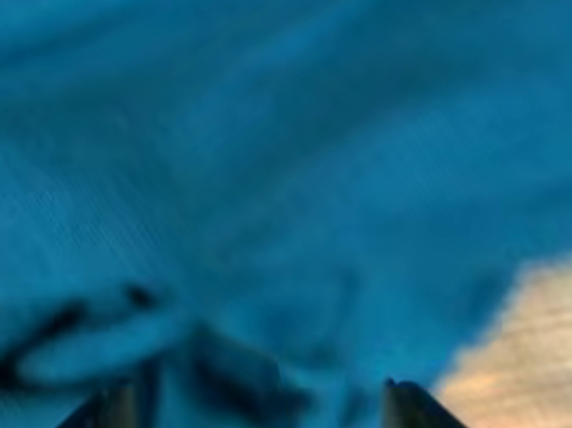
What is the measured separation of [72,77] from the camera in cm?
14.4

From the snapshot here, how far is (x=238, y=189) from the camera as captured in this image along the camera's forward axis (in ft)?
0.468

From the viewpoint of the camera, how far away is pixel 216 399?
0.510 feet

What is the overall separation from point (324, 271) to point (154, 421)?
63 millimetres

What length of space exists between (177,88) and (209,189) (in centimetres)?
2.7

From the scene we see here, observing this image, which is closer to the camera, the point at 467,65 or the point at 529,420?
the point at 467,65

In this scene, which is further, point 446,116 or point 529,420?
point 529,420

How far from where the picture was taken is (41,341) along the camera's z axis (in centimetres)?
15.7

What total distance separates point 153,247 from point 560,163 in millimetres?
102

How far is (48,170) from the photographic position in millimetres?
146

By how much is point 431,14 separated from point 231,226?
7.0cm

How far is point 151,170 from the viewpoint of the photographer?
5.71 inches

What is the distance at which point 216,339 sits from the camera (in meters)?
0.153

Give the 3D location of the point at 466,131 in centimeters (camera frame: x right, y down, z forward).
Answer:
(4.1, -1.9, 13.0)

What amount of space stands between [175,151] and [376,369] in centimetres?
7.7

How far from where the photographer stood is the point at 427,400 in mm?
83

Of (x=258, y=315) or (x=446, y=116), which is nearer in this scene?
(x=446, y=116)

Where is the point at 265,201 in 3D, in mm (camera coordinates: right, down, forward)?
(-5, -3, 142)

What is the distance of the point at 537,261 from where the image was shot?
14.1 cm

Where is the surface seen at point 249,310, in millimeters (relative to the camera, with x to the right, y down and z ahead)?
(-10, 25, 150)
